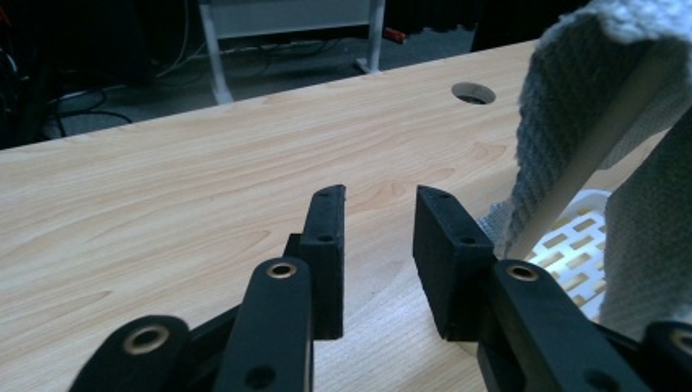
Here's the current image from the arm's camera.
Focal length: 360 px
From the viewpoint of this photo, the spot at (x=242, y=15) is 1.38 metres away.
Weighing the spot at (x=245, y=90) against the spot at (x=119, y=209) for camera distance, the nearer is the spot at (x=119, y=209).
A string stretched from the spot at (x=79, y=53) to the spot at (x=245, y=90) would measure 0.63 metres.
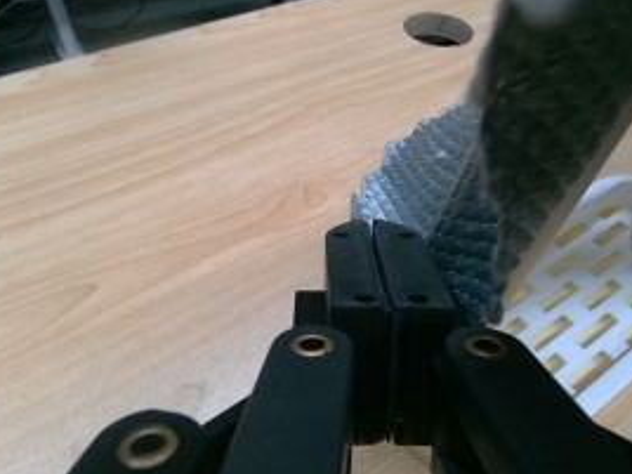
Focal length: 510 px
From the viewpoint of this photo, the spot at (x=331, y=31) is 0.35 metres away.
Weighing the spot at (x=20, y=97) against the spot at (x=8, y=199) for camera distance, the nearer is the spot at (x=8, y=199).
A string stretched from the spot at (x=505, y=241) to the spot at (x=331, y=31) would measure 0.29 metres.
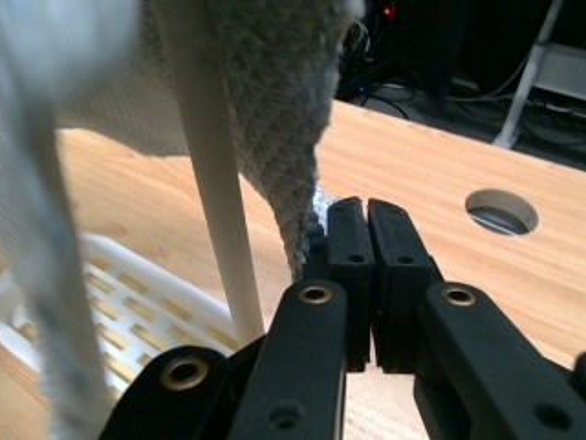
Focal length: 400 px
From the viewpoint of this photo, the spot at (x=431, y=21) is 1.46 metres away.
Weighing the spot at (x=367, y=308) against the spot at (x=453, y=191) for camera distance, the nearer is the spot at (x=367, y=308).
A string stretched from the spot at (x=453, y=191) to the spot at (x=383, y=72) would measure 1.69 metres.
